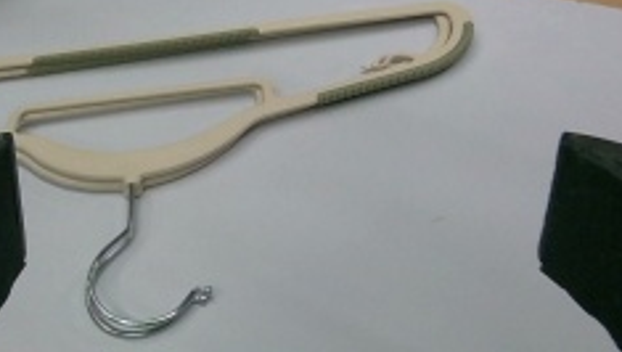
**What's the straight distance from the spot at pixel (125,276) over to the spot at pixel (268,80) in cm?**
Approx. 14.5 cm.

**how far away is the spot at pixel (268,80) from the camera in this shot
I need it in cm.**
Approx. 33.7 cm.

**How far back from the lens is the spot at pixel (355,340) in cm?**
Approx. 23.0 cm.

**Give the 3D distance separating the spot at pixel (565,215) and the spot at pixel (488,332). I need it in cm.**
Approx. 15.3 cm.

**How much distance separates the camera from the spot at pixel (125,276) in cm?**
Approx. 24.9 cm.

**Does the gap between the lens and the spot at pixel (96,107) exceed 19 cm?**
Yes.

